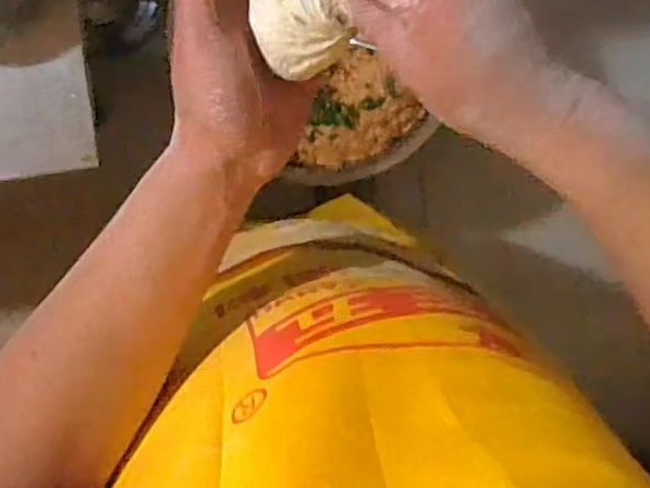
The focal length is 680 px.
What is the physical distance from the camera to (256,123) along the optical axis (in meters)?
0.366

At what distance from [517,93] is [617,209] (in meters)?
0.071

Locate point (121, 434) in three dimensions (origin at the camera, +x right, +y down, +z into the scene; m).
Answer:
(-0.116, 0.103, 0.386)

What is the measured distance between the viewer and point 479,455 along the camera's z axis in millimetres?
289

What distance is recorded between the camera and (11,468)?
0.351 m

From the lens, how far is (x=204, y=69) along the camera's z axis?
0.336 metres

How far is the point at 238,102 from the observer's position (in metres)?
0.351

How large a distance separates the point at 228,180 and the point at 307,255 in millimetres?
195

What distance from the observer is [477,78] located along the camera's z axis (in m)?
0.335

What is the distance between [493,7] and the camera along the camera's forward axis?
324 mm

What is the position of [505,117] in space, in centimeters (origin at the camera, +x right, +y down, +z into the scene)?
(8.4, -6.3, 34.1)

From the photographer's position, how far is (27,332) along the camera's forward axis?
0.369 meters

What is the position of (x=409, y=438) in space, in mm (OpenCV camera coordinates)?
(32, 78, 311)

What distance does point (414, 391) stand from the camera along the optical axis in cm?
33.6
